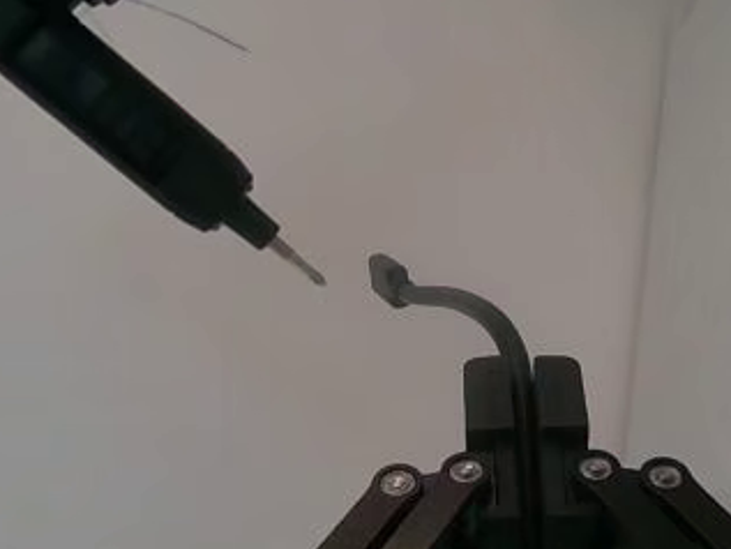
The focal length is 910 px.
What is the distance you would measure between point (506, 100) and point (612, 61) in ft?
0.482

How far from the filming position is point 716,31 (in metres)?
0.821

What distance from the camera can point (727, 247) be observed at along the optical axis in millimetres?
618

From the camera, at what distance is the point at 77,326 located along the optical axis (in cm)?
60.3

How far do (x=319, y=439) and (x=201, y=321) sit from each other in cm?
11.1

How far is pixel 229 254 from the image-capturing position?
65.4cm

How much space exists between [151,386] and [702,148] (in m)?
0.477

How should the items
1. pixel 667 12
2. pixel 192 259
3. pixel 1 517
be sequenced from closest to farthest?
pixel 1 517, pixel 192 259, pixel 667 12

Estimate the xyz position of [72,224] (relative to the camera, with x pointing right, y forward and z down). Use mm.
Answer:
(-192, 634, -33)

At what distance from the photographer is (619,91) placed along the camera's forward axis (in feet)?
2.828

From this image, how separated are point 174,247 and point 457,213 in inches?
8.85

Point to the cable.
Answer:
(476,312)

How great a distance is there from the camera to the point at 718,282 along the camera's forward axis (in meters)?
0.612

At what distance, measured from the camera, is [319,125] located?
73.2 centimetres

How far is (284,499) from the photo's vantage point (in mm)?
576

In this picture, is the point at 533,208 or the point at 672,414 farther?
the point at 533,208

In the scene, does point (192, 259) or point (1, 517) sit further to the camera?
point (192, 259)

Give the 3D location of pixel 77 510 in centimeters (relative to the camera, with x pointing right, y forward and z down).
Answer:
(-16.4, 54.7, 13.7)
